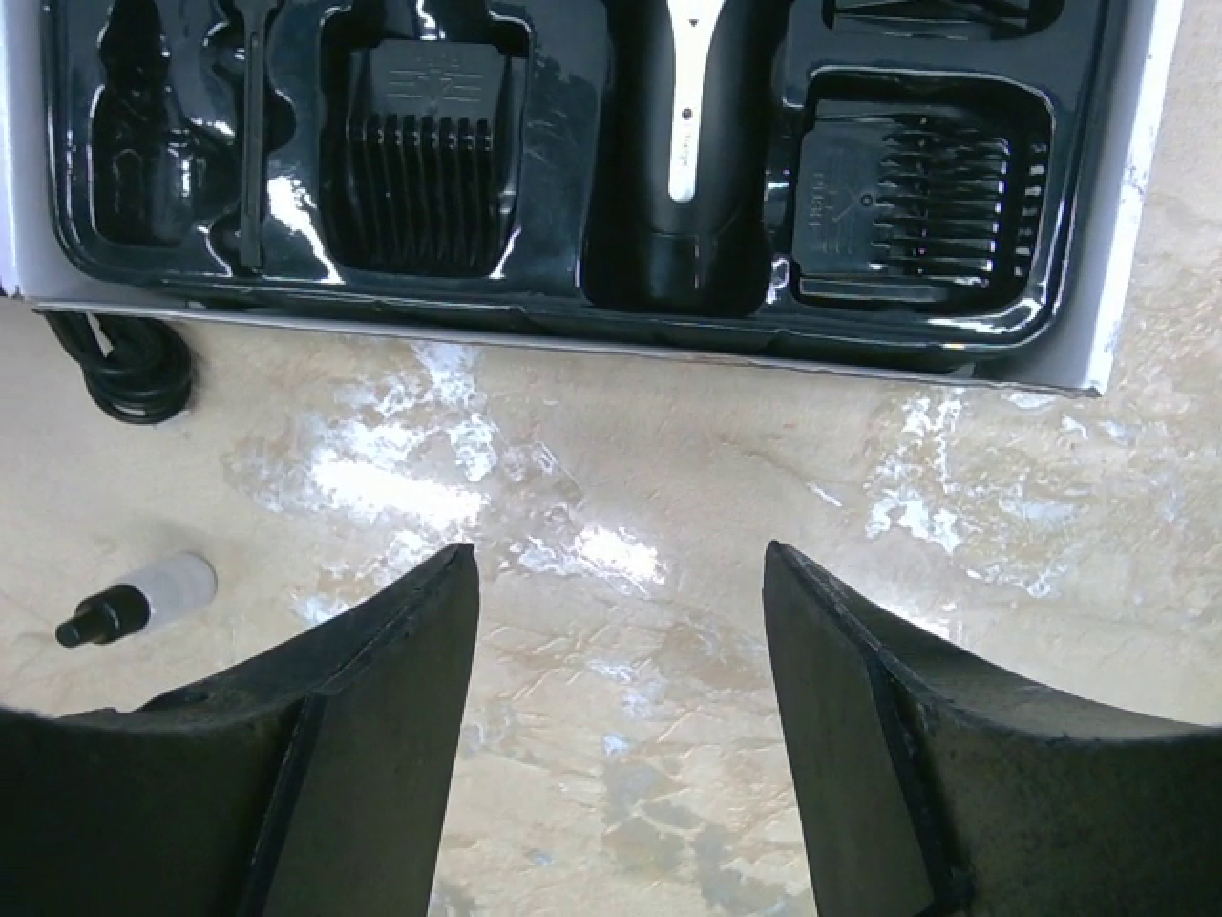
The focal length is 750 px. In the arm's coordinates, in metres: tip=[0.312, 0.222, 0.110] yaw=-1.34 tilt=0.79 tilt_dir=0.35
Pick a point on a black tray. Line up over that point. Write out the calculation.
Black tray: at (944, 106)
Where the gripper would land: (657, 497)
Gap right in the image ≈ 0.072 m
Gap up in the image ≈ 0.101 m
Image right, in the arm's axes = (cos(yaw), sin(yaw)) = (cos(-1.34), sin(-1.34)) = (0.229, -0.973)
Image up, in the arm's axes = (-sin(yaw), cos(yaw)) = (0.973, 0.229)
Move = gap right × image right + gap up × image up = 0.072 × (0.229, -0.973) + 0.101 × (0.973, 0.229) = (0.115, -0.047) m
New position = tip + move = (0.312, 0.222) + (0.115, -0.047) = (0.427, 0.175) m
Distance to move = √(0.115² + (-0.047)²) = 0.124 m
Lined up already (within 0.02 m)? 0.124 ≥ 0.02, so no
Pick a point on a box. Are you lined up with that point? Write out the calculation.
Box: at (1072, 358)
Where the gripper would land: (657, 497)
Gap right in the image ≈ 0.100 m
Gap up in the image ≈ 0.041 m
Image right, in the arm's axes = (cos(yaw), sin(yaw)) = (cos(-1.34), sin(-1.34)) = (0.229, -0.973)
Image up, in the arm's axes = (-sin(yaw), cos(yaw)) = (0.973, 0.229)
Move = gap right × image right + gap up × image up = 0.100 × (0.229, -0.973) + 0.041 × (0.973, 0.229) = (0.063, -0.088) m
New position = tip + move = (0.312, 0.222) + (0.063, -0.088) = (0.375, 0.134) m
Distance to move = √(0.063² + (-0.088)²) = 0.108 m
Lined up (within 0.02 m)? 0.108 ≥ 0.02, so no
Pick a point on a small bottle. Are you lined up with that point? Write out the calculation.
Small bottle: at (172, 587)
Where the gripper would land: (657, 497)
Gap right in the image ≈ -0.159 m
Gap up in the image ≈ -0.031 m
Image right, in the arm's axes = (cos(yaw), sin(yaw)) = (cos(-1.34), sin(-1.34)) = (0.229, -0.973)
Image up, in the arm's axes = (-sin(yaw), cos(yaw)) = (0.973, 0.229)
Move = gap right × image right + gap up × image up = -0.159 × (0.229, -0.973) + (-0.031) × (0.973, 0.229) = (-0.067, 0.148) m
New position = tip + move = (0.312, 0.222) + (-0.067, 0.148) = (0.245, 0.370) m
Distance to move = √((-0.067)² + 0.148²) = 0.162 m
Lined up (within 0.02 m)? 0.162 ≥ 0.02, so no
